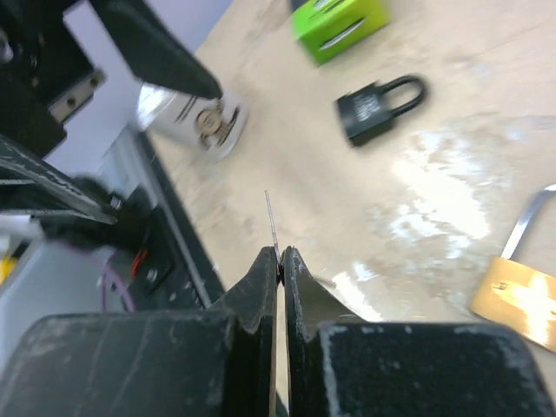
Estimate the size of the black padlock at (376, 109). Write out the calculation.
Real size ≈ 8.5 cm
Opposite edges: (343, 124), (426, 88)
Apparent size = √((426 - 343)² + (124 - 88)²) = 90 px
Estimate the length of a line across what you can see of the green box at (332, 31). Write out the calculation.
Real size ≈ 9.3 cm
Opposite edges: (294, 31), (373, 31)
Apparent size = 373 - 294 = 79 px
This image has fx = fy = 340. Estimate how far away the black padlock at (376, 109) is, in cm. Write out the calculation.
Depth = focal length × real size / apparent size = 340 × 8.5 / 90 = 32.1 cm
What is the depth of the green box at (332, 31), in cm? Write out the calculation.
Depth = focal length × real size / apparent size = 340 × 9.3 / 79 = 40.0 cm
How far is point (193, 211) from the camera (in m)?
0.492
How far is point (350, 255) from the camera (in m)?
0.328
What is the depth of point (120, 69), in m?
0.629
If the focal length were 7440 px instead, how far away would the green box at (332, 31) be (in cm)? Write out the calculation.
Depth = focal length × real size / apparent size = 7440 × 9.3 / 79 = 875.8 cm
